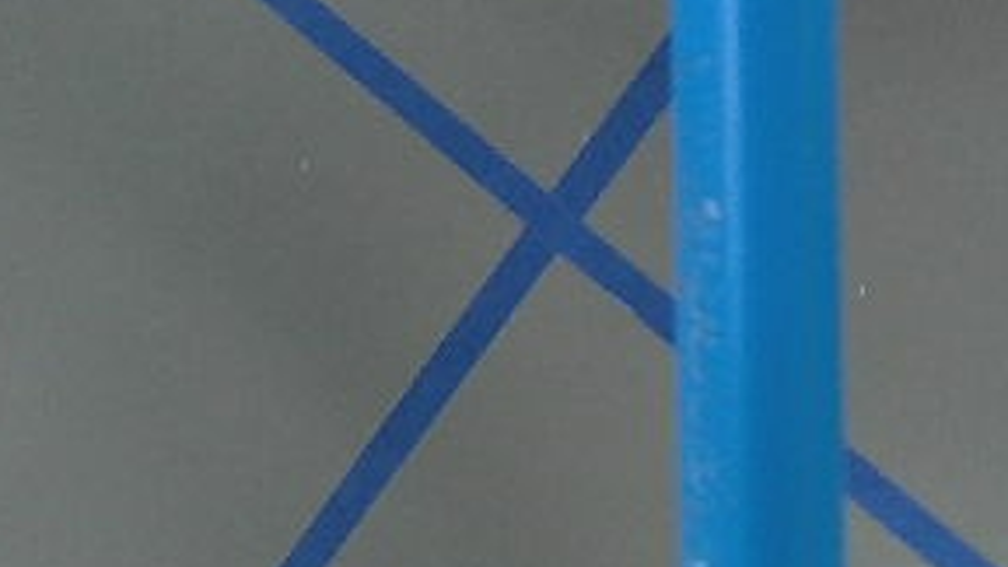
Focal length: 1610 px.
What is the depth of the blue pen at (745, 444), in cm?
14.3
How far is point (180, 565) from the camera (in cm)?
44.6
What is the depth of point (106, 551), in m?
0.454
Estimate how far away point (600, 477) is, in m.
0.396
